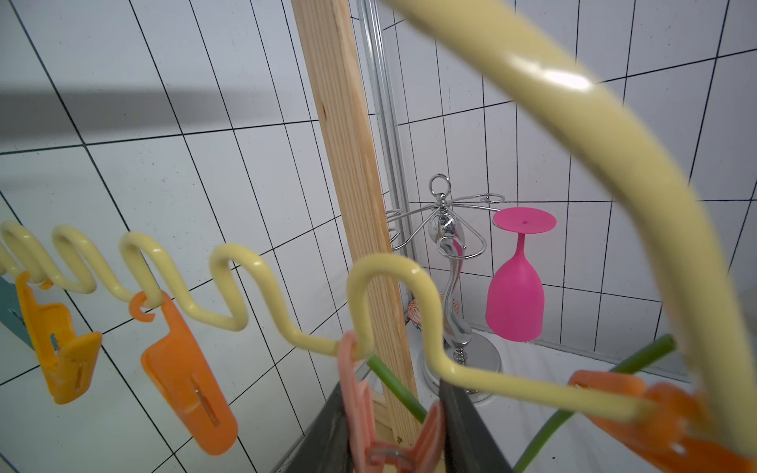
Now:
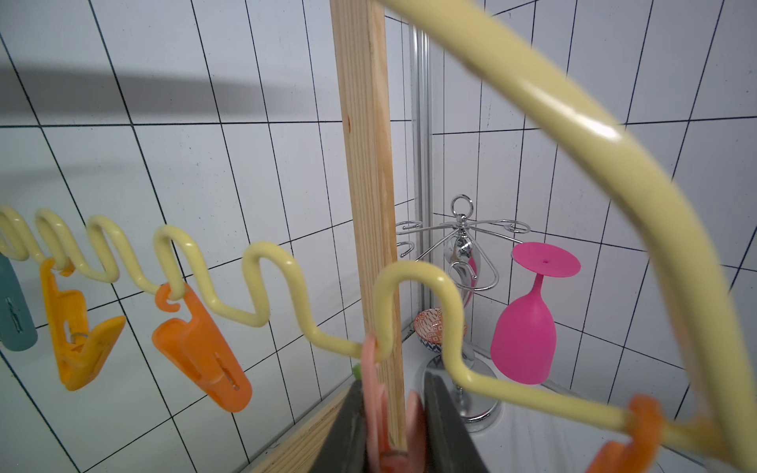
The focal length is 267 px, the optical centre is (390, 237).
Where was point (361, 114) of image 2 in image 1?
[335, 100]
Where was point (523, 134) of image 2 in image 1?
[484, 111]
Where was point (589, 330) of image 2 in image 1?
[569, 284]
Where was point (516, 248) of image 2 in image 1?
[495, 216]
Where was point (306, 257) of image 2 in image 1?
[291, 263]
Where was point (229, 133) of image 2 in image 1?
[193, 144]
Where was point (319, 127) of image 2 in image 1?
[286, 128]
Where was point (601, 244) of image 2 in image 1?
[569, 201]
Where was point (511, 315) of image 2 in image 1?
[501, 279]
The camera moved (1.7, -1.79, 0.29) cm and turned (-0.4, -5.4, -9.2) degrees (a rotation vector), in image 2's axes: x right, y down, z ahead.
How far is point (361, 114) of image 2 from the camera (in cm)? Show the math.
Match in image 1: (335, 100)
Lens distortion: small, but non-square pixels can throw off triangulation
Depth ≈ 22.0 cm
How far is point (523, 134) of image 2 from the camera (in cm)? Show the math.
Match in image 1: (484, 111)
Lens distortion: small, but non-square pixels can throw off triangulation
Depth ≈ 44.8 cm
